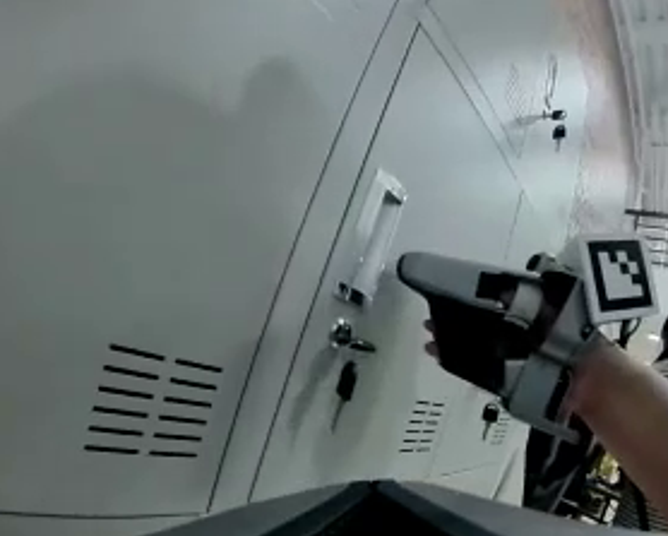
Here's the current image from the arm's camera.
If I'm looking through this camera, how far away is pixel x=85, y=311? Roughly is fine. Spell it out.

fifteen centimetres

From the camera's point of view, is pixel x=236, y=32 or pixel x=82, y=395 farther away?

pixel x=236, y=32

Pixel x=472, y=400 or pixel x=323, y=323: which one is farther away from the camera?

pixel x=472, y=400

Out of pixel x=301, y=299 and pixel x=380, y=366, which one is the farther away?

pixel x=380, y=366

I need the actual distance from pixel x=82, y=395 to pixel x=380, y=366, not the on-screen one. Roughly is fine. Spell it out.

twenty-three centimetres

